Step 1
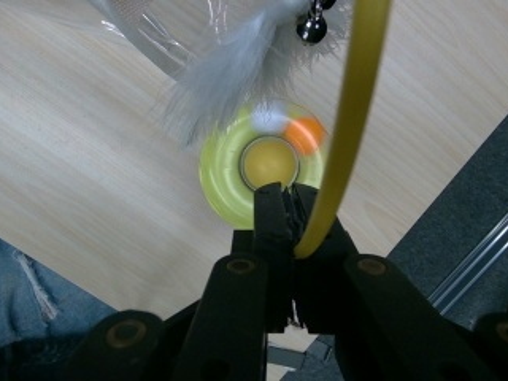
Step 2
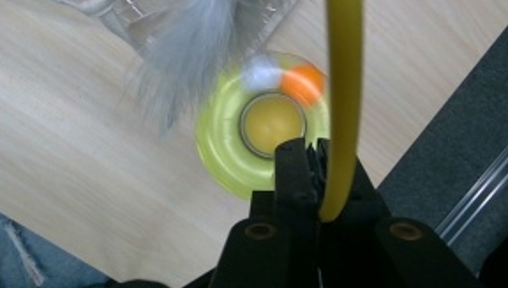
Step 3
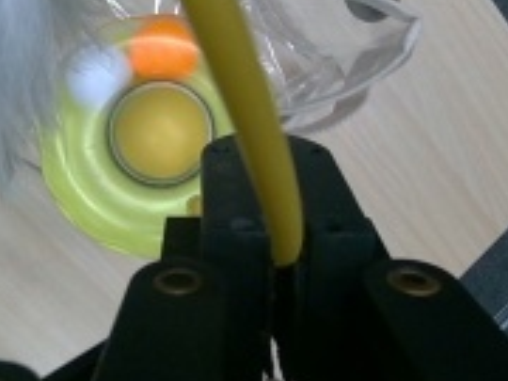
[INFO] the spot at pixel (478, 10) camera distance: 54.0 centimetres
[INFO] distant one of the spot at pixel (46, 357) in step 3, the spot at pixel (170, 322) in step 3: the spot at pixel (46, 357) in step 3
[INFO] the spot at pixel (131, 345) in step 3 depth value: 6.3 centimetres
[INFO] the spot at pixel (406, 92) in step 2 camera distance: 44.6 centimetres
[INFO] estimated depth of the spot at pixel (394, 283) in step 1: 6.6 centimetres
